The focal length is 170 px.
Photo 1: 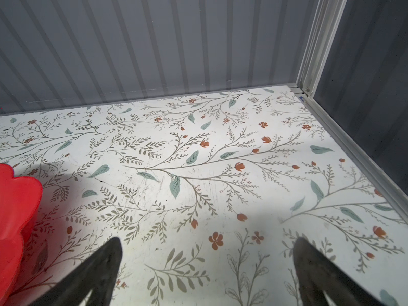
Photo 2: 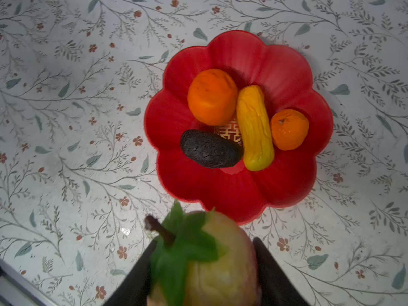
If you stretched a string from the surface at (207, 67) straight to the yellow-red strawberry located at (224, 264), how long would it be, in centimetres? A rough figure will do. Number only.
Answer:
26
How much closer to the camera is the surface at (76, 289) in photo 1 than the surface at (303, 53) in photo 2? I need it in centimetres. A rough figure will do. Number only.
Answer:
22
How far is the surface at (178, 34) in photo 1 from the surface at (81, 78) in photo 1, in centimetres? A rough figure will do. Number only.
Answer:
26
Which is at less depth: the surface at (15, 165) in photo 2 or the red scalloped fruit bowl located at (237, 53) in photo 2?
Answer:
red scalloped fruit bowl located at (237, 53) in photo 2
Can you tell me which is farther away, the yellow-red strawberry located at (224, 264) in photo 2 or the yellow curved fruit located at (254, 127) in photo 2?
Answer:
yellow curved fruit
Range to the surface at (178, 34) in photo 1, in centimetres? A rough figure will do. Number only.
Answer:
37
